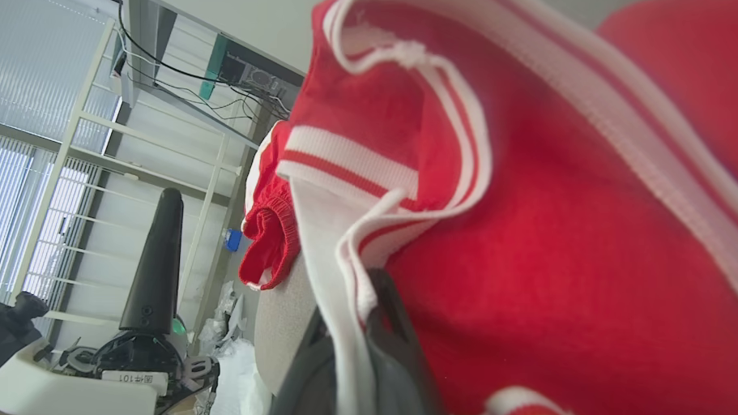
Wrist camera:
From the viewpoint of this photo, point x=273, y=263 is 0.5 m away.
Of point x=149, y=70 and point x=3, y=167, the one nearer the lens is point x=149, y=70.
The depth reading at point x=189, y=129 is 2.3 m.
